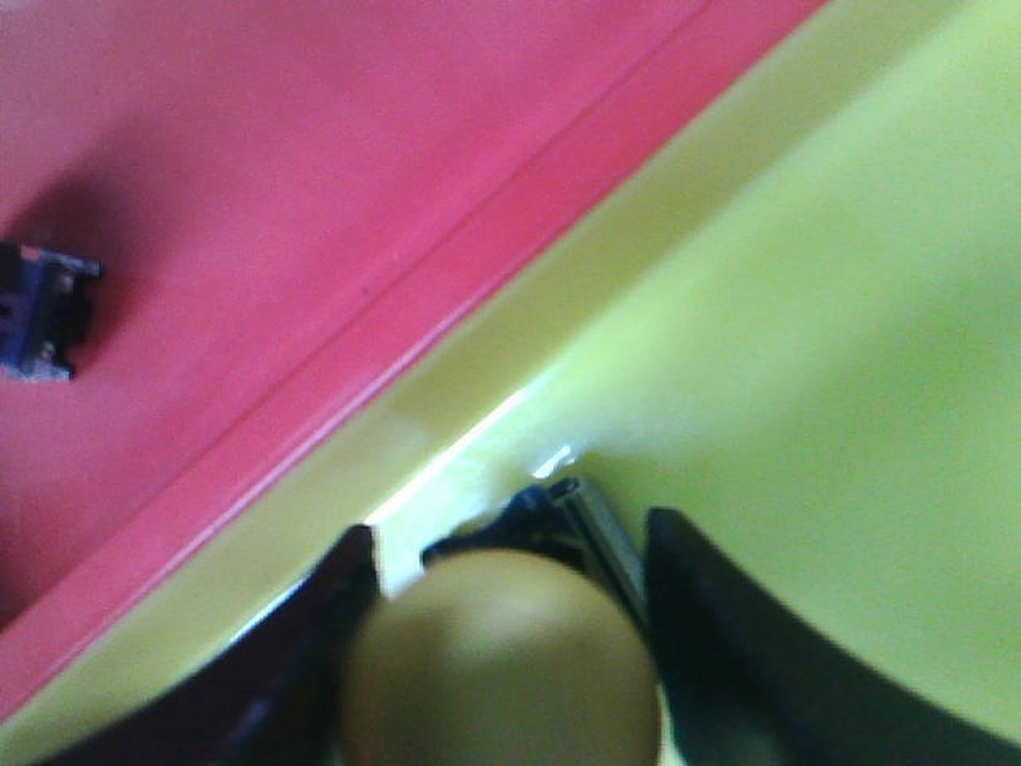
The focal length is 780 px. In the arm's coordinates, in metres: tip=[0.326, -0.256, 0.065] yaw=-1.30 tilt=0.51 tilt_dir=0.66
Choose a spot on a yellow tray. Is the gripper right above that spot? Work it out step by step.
Yellow tray: at (768, 342)
Going straight down, the gripper lands at: (525, 580)
Offset right in the picture ≈ 0.041 m
Offset up in the picture ≈ 0.039 m
Picture right, in the arm's axes = (cos(yaw), sin(yaw)) = (cos(-1.30), sin(-1.30)) = (0.267, -0.964)
Picture up, in the arm's axes = (-sin(yaw), cos(yaw)) = (0.964, 0.267)
Move = offset right × picture right + offset up × picture up = 0.041 × (0.267, -0.964) + 0.039 × (0.964, 0.267) = (0.049, -0.029) m
Target = tip + move = (0.326, -0.256) + (0.049, -0.029) = (0.375, -0.285) m
Distance to move = √(0.049² + (-0.029)²) = 0.057 m
Lined up (within 0.02 m)? 0.057 ≥ 0.02, so no
